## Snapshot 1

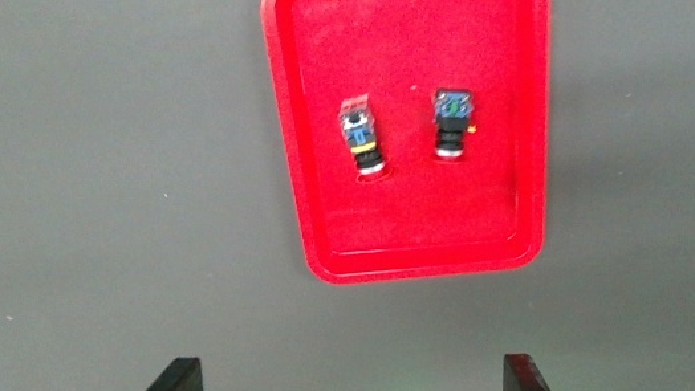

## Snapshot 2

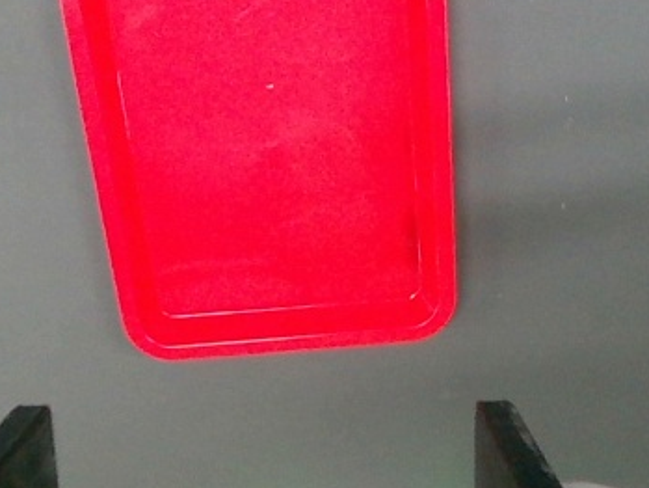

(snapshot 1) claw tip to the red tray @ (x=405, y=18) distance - 408 millimetres
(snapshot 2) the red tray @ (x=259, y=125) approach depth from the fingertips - 391 millimetres
